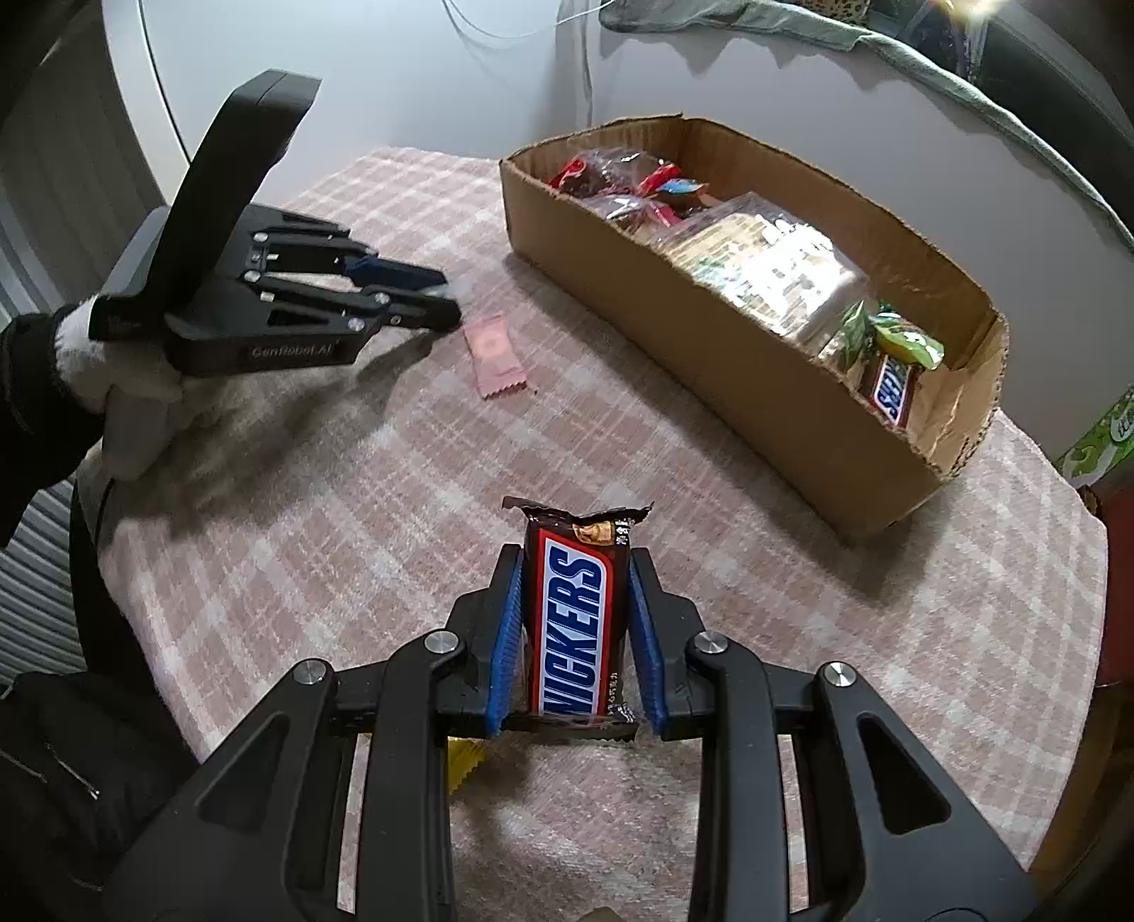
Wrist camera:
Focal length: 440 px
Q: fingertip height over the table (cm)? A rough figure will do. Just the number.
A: 2
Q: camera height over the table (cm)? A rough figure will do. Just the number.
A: 15
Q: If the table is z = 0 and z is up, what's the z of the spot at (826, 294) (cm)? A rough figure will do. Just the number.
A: 4
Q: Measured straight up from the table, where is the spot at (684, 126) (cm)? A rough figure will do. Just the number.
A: 6
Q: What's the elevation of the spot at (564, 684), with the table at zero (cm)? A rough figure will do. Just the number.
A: 4
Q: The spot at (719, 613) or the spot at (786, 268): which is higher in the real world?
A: spot at (786, 268)
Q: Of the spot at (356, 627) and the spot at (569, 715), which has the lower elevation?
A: spot at (356, 627)
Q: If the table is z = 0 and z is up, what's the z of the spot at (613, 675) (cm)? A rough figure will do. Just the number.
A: 4
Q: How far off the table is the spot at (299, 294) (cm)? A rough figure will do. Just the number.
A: 6
